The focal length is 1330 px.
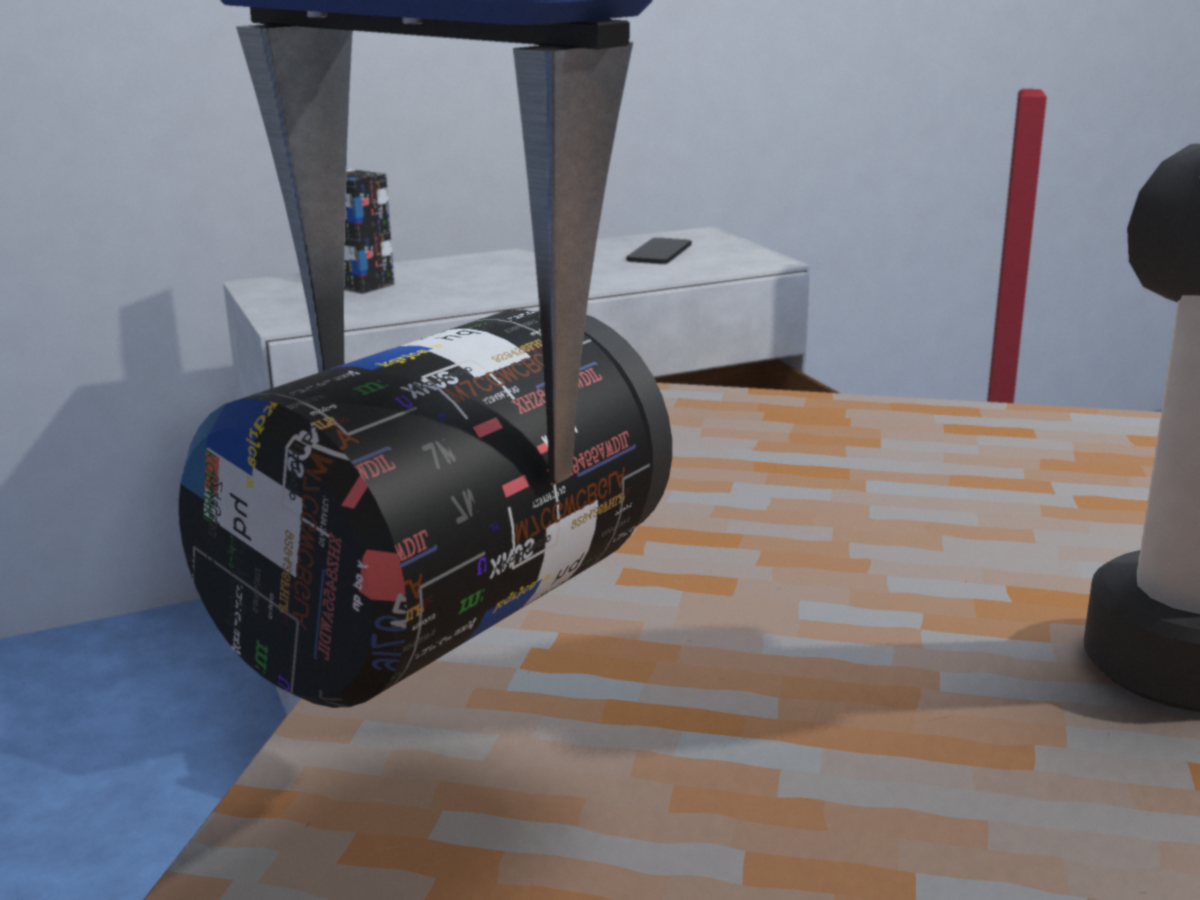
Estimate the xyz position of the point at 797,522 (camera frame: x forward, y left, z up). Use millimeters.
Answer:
(666, -99, -36)

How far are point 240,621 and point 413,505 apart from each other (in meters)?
0.07

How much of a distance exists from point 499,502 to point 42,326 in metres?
2.02

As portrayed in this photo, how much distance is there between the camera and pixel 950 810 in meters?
0.45

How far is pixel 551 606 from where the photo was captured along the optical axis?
58.9 centimetres

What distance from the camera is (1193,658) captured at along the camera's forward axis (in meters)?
0.49

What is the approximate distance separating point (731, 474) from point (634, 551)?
0.11 m

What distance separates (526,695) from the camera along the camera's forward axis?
0.52 meters

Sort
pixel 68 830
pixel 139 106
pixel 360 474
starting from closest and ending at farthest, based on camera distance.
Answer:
pixel 360 474 < pixel 68 830 < pixel 139 106

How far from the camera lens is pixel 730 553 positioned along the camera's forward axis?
0.64 meters

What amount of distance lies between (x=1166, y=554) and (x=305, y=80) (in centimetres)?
35.7

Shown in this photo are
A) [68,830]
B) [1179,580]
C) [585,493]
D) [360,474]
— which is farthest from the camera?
[68,830]

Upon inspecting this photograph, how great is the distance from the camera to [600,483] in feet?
1.27

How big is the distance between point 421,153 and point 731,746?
196.9 centimetres

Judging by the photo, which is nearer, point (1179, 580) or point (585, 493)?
point (585, 493)

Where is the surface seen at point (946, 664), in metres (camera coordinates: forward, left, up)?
(0.539, -0.141, -0.087)

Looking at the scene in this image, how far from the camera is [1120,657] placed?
0.51 meters

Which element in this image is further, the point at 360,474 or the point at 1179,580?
the point at 1179,580

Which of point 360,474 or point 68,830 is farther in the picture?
point 68,830

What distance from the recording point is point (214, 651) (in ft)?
7.41

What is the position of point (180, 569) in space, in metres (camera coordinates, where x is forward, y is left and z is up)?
(2.400, 0.759, -0.216)

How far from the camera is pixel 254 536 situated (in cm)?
34.9

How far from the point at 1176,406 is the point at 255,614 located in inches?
13.30
